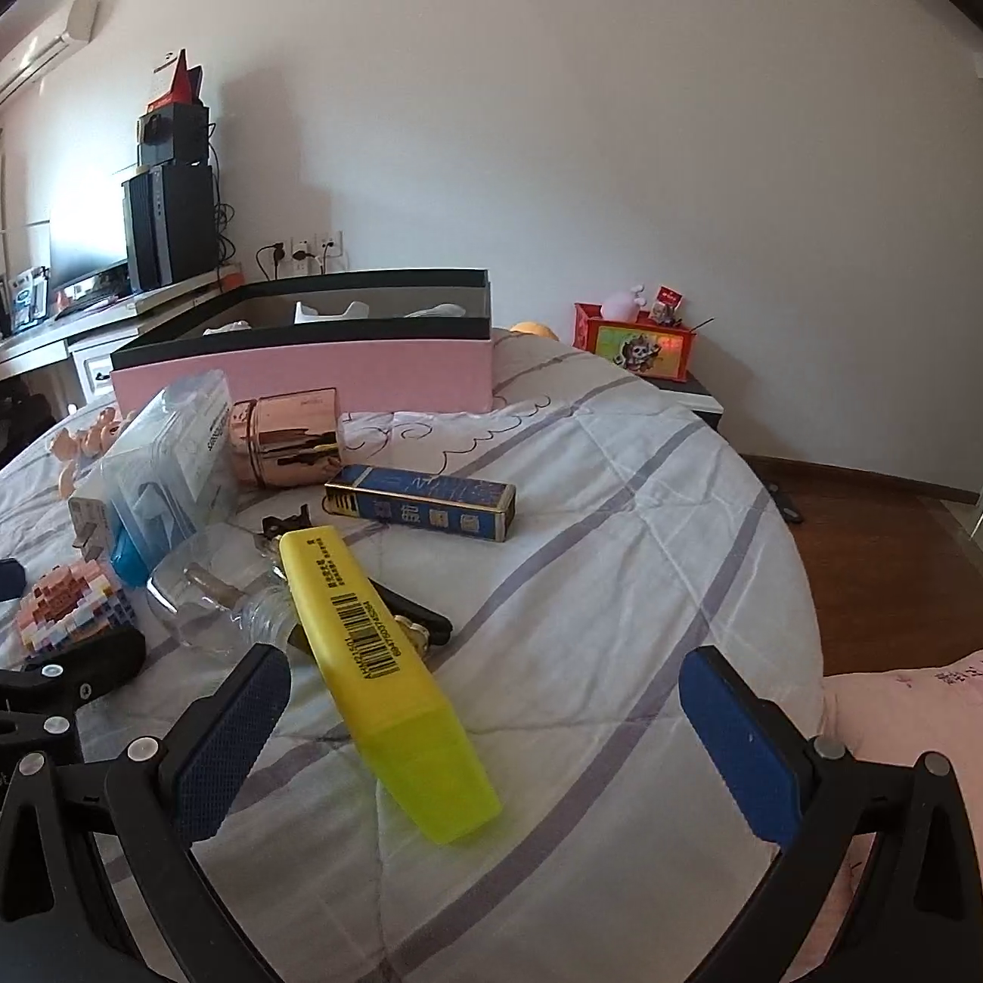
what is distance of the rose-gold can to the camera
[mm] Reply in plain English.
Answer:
The rose-gold can sits 191 mm from the camera.
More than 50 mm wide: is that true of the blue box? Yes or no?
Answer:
No.
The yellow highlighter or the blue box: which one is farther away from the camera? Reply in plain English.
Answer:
From the camera's viewpoint, the farther of the yellow highlighter and the blue box is the blue box.
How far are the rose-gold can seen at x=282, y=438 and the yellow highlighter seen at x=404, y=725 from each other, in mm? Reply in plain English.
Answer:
As the crow flies, the rose-gold can seen at x=282, y=438 to the yellow highlighter seen at x=404, y=725 is 142 mm.
